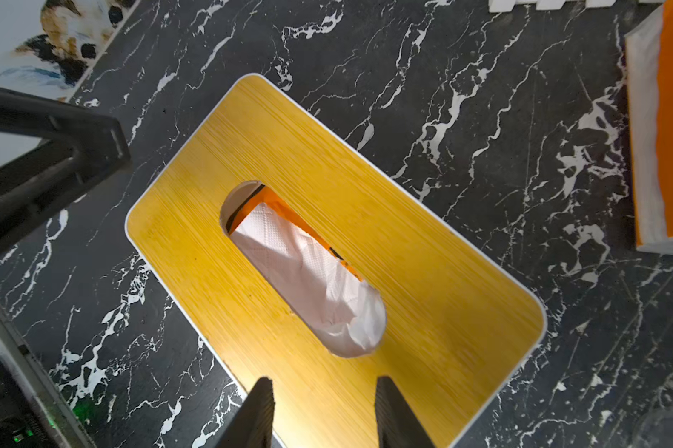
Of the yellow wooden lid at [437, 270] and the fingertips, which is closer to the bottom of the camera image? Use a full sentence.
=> The fingertips are closer to the bottom edge than the yellow wooden lid at [437, 270].
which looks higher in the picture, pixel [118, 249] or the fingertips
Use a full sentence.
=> In the picture, pixel [118, 249] appears higher than the fingertips.
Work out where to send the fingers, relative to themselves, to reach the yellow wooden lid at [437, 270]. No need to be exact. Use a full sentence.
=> The TCP reaches the yellow wooden lid after a tool-frame translation of 53 millimetres to the right, 10 millimetres up and 52 millimetres forward.
